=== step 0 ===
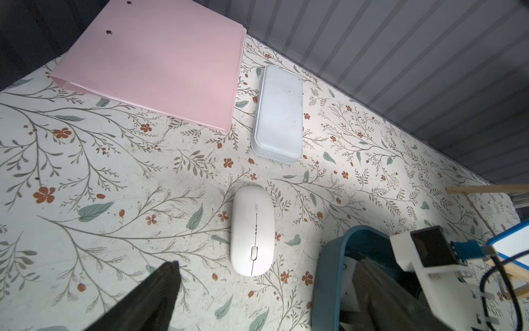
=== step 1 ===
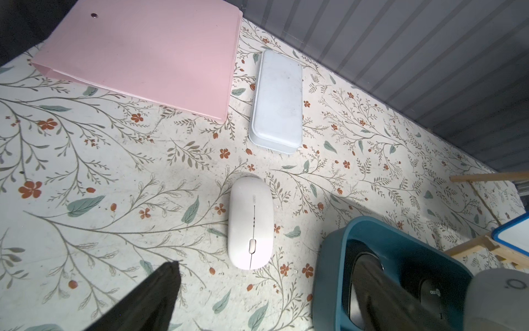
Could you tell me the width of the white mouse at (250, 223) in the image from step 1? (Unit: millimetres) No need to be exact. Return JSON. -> {"result_mm": 58}
